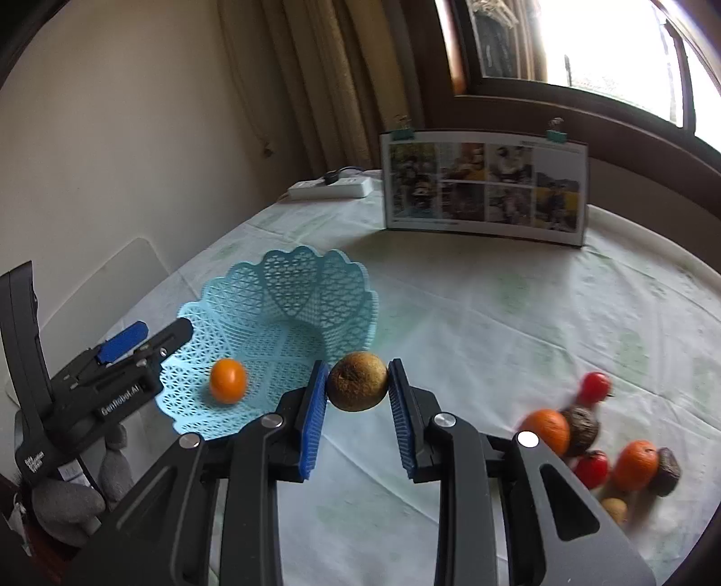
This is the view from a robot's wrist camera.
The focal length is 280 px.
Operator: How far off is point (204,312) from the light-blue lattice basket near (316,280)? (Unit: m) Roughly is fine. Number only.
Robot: 0.13
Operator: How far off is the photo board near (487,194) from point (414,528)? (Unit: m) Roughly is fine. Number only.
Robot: 0.37
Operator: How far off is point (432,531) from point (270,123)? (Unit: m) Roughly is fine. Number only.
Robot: 1.01
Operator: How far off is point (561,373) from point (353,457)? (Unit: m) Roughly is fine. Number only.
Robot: 0.18
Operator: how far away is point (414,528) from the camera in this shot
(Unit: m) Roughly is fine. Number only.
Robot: 0.13
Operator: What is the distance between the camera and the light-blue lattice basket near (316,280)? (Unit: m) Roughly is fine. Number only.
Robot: 0.29
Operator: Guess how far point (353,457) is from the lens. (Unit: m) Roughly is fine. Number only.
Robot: 0.18
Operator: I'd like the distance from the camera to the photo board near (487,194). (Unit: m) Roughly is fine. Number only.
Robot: 0.32
